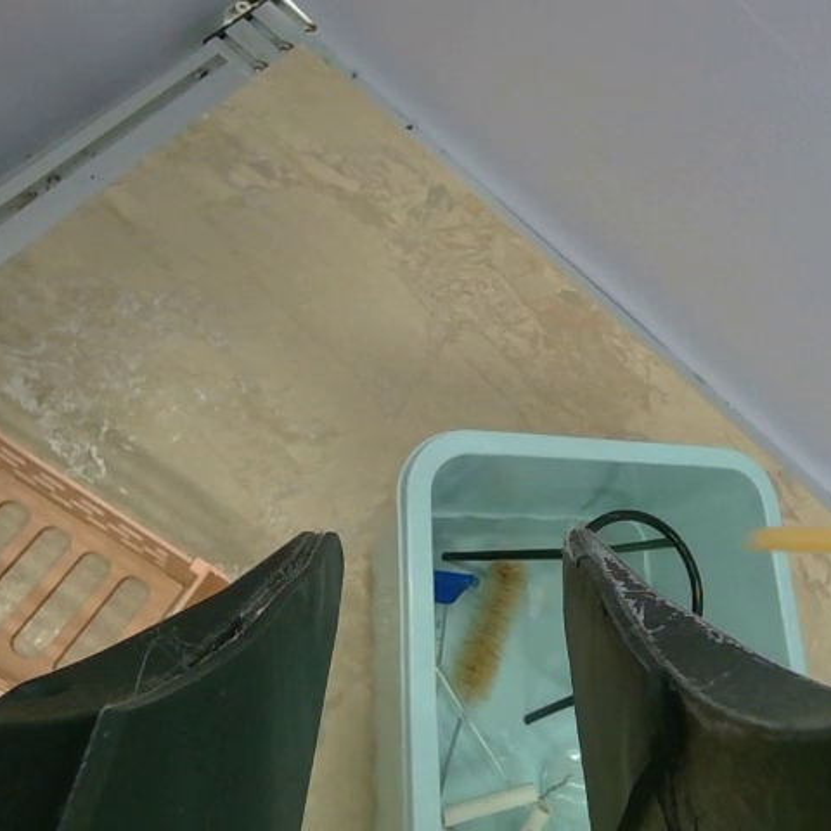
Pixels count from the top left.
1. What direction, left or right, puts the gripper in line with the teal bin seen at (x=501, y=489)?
right
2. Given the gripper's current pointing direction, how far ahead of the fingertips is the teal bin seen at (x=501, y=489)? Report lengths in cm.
16.0 cm
